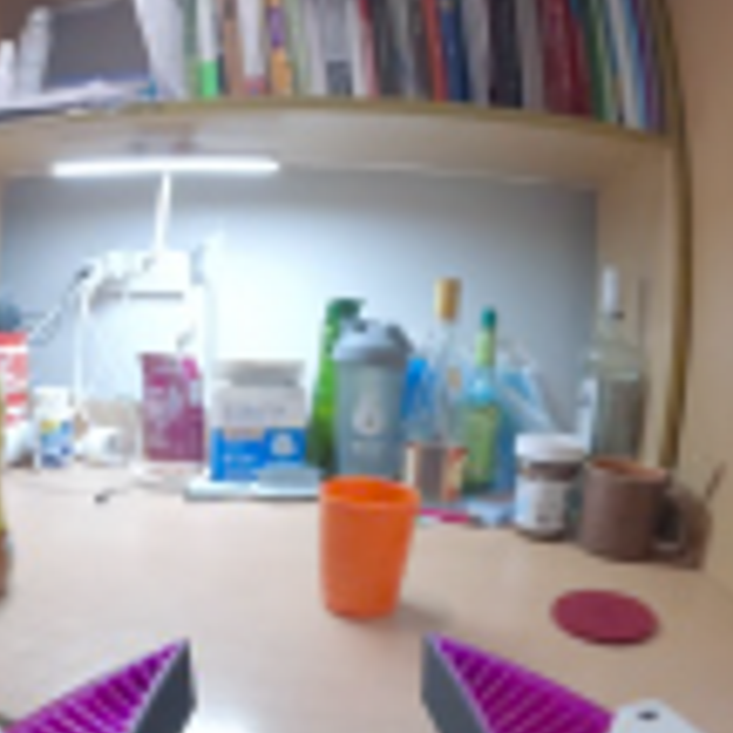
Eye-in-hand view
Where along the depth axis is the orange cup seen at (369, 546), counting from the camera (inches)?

16.1 inches.

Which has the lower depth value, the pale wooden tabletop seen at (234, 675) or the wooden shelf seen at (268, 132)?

The pale wooden tabletop.

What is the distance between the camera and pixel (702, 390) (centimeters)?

57.4 centimeters.

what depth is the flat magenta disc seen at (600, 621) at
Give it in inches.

16.2 inches.

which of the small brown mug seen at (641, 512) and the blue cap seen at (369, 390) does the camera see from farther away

The blue cap.

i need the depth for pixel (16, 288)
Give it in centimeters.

95.9 centimeters.

